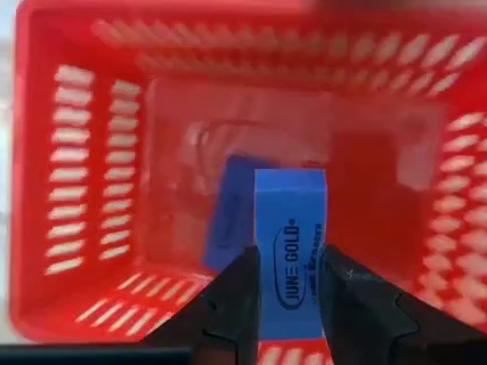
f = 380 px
Input: The length of the eraser at (x=289, y=188) is what?
(A) 25 mm
(B) 13 mm
(C) 7 mm
(D) 49 mm
Output: (D)
Input: How broad is the eraser at (x=289, y=188)?
(A) 17 mm
(B) 32 mm
Output: (A)
Input: Which one is closer up, the red slatted plastic basket or the eraser at (x=289, y=188)?
(A) the eraser
(B) the red slatted plastic basket
Output: (A)
